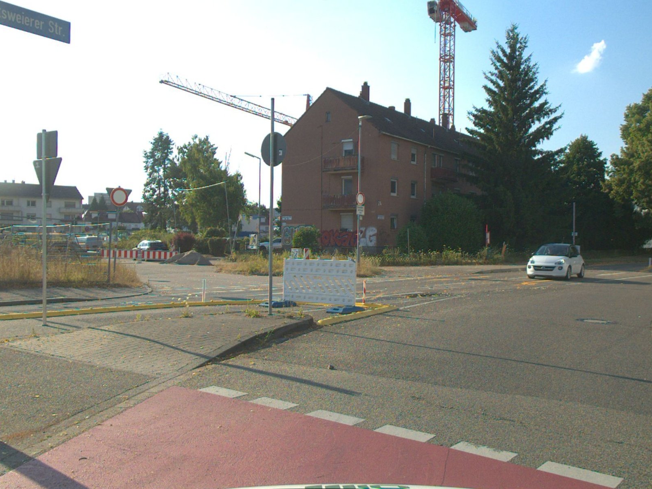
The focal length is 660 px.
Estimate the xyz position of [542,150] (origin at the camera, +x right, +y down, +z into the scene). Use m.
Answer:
(18.74, -7.75, 56.92)

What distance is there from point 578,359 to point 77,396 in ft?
20.2

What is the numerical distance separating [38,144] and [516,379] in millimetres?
8849

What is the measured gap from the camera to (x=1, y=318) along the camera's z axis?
12.1 metres

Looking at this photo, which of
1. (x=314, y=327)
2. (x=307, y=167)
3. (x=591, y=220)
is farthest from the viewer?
(x=591, y=220)

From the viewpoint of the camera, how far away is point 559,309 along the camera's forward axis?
15440 mm

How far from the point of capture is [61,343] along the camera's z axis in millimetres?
9163

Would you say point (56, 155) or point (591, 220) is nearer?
point (56, 155)

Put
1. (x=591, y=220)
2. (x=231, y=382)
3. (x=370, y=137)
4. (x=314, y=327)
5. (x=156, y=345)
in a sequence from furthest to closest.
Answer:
(x=591, y=220), (x=370, y=137), (x=314, y=327), (x=156, y=345), (x=231, y=382)

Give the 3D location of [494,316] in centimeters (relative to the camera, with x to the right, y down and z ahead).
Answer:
(346, 142, 1358)

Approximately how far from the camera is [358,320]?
40.9 feet

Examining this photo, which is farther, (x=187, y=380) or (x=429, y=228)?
(x=429, y=228)

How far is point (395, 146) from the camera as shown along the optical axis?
53.0 m

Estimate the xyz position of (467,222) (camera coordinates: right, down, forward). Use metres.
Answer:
(10.99, -1.64, 51.32)

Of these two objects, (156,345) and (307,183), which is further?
(307,183)

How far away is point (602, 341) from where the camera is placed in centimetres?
1017

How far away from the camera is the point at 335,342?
9710 mm

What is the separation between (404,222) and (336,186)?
20.8 feet

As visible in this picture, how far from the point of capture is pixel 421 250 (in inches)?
1897

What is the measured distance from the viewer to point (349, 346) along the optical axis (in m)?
9.31

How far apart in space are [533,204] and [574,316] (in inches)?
1631

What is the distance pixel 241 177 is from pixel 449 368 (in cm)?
6468

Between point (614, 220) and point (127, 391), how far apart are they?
74.3 metres
